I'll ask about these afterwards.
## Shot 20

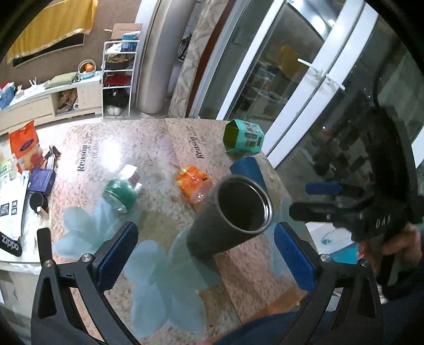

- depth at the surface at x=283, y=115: 0.792 m.
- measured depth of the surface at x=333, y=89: 0.508 m.
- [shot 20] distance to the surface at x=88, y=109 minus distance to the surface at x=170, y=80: -0.314 m.
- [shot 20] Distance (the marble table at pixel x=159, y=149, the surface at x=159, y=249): 0.252 m.
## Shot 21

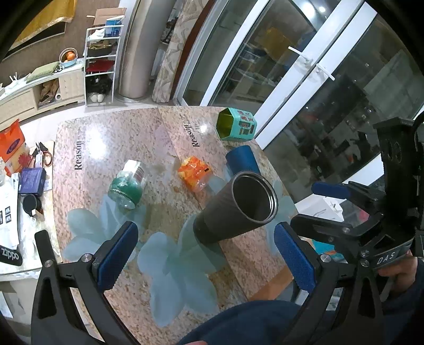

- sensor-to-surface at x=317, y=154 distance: 1.092 m.
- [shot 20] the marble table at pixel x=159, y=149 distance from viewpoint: 0.411 m.
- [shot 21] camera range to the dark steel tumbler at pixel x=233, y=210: 0.187 m.
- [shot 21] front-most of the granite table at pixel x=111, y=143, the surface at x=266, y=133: The granite table at pixel x=111, y=143.
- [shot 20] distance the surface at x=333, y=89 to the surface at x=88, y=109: 1.983 m.
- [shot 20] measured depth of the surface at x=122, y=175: 0.264 m.
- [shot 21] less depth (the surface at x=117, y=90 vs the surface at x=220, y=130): The surface at x=220, y=130.
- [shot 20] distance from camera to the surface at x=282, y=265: 0.323 m.
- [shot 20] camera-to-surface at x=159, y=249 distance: 0.269 m.
